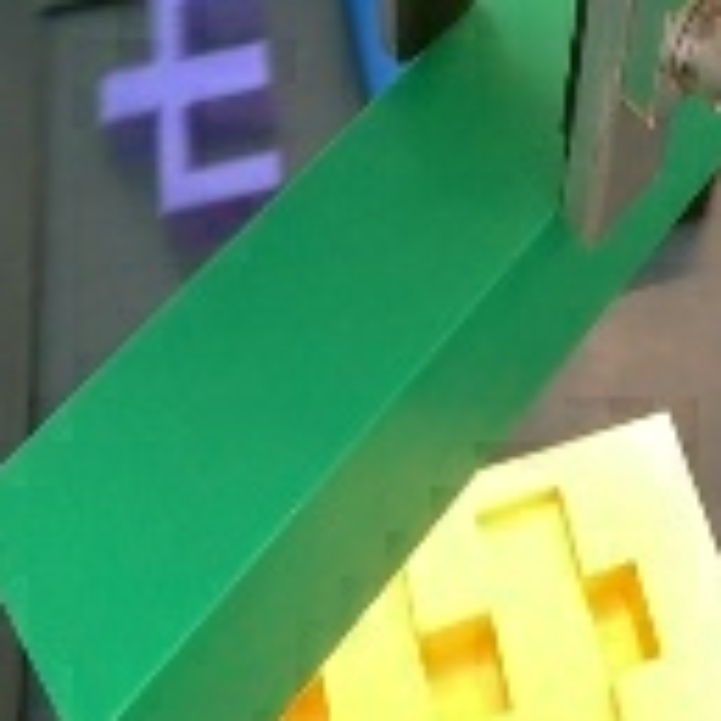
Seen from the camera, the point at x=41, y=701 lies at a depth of 16.6 inches.
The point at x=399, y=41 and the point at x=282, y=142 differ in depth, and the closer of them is the point at x=399, y=41.
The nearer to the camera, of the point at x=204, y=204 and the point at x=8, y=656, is the point at x=8, y=656.
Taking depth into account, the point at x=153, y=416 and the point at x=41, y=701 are 12.2 inches apart.
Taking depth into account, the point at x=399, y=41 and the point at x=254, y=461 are 2.8 inches apart.
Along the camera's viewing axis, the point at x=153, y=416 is 6.0 inches out.
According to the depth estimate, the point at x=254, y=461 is 5.8 inches from the camera.
